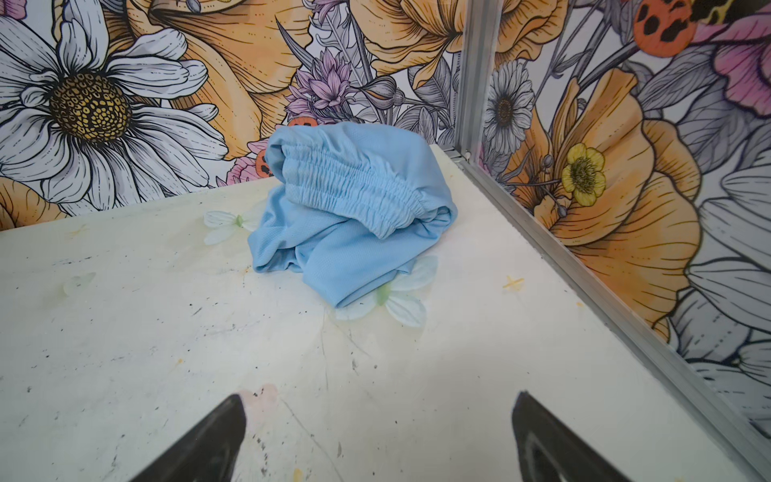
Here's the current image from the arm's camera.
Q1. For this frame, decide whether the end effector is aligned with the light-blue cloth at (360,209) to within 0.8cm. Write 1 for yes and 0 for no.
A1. 0

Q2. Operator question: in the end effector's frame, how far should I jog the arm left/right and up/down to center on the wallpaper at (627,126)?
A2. right: 233mm; up: 74mm

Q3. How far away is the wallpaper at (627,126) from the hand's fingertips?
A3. approx. 321mm

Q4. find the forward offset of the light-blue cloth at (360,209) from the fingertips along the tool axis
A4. approx. 157mm

